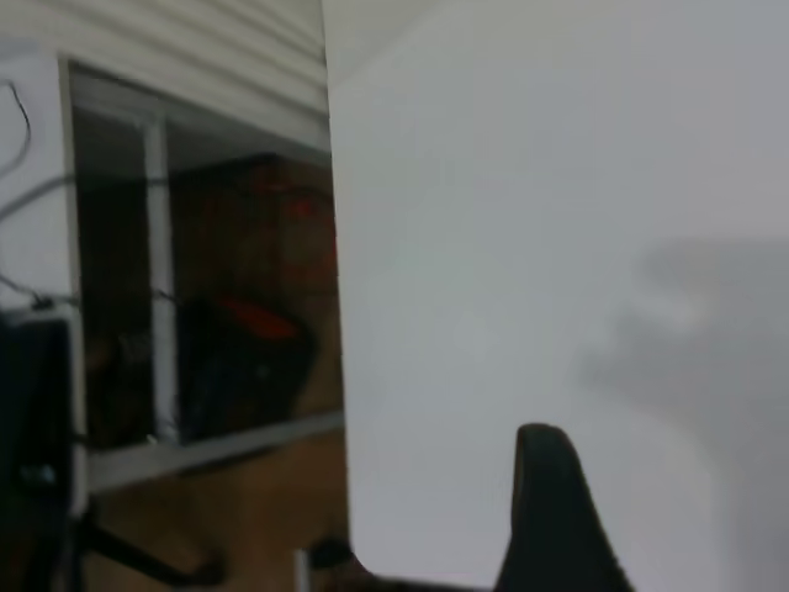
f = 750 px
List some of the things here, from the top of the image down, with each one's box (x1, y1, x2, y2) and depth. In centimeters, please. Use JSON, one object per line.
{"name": "white desk", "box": [324, 0, 789, 592], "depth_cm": 55.3}
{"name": "white desk", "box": [0, 36, 343, 514], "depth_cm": 83.1}
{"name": "black cable", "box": [0, 175, 169, 308], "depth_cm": 83.1}

